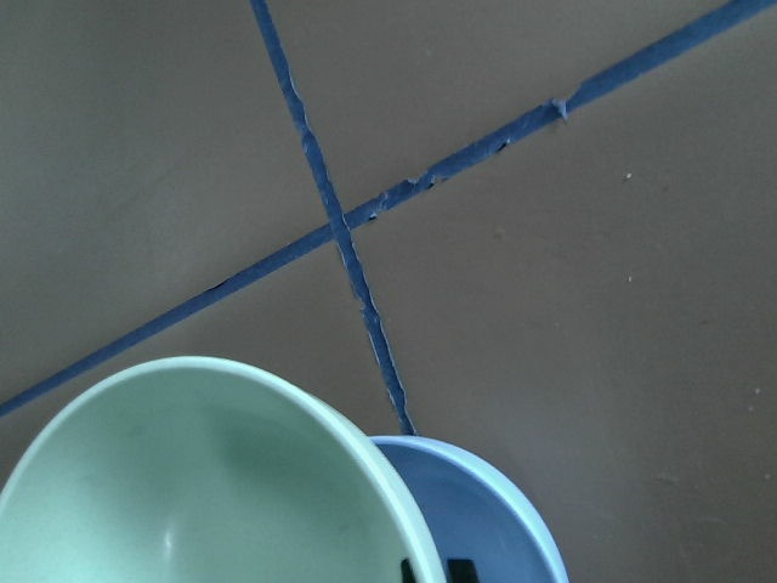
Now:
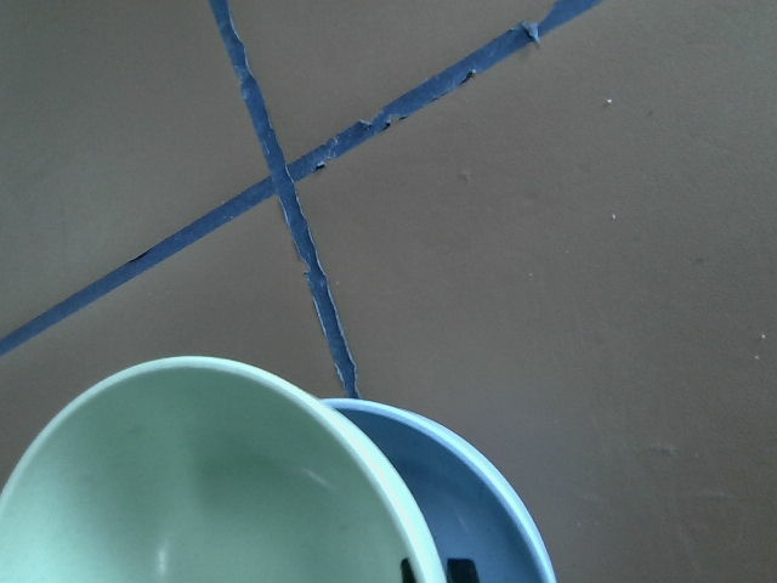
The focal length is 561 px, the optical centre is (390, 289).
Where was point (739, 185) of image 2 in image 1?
[742, 258]
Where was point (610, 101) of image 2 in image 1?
[629, 176]
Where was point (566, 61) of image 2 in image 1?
[591, 136]
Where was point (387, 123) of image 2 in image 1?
[431, 183]
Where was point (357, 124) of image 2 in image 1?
[405, 182]
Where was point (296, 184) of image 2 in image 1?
[352, 231]
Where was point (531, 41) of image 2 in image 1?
[559, 117]
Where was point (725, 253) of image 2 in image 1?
[727, 317]
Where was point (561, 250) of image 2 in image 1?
[584, 305]
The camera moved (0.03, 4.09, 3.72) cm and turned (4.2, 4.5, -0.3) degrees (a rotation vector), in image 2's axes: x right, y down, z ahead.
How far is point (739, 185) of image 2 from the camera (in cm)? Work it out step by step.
Same point in image 1: (742, 258)
Lens distortion: small
With the camera's turn undone = (742, 258) rotated by (-4.2, -4.5, 0.3) degrees = (683, 301)
Disparity in y = 301 - 185 = 116 px
Pixels from centre = 301 - 289 = 12 px
Depth = (focal length * move down - pixels from centre * move ahead) / disparity = (561 * 4.09 - 12 * 3.72) / 116 = (2294.49 - 44.64) / 116 = 2249.85 / 116 = 19.4 cm
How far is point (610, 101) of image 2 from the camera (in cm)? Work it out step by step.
Same point in image 1: (629, 176)
Lens distortion: small
With the camera's turn undone = (629, 176) rotated by (-4.2, -4.5, 0.3) degrees = (577, 222)
Disparity in y = 222 - 101 = 121 px
Pixels from centre = 222 - 289 = -67 px
Depth = (focal length * move down - pixels from centre * move ahead) / disparity = (561 * 4.09 - (-67) * 3.72) / 121 = (2294.49 - (-249.24)) / 121 = 2543.73 / 121 = 21.0 cm
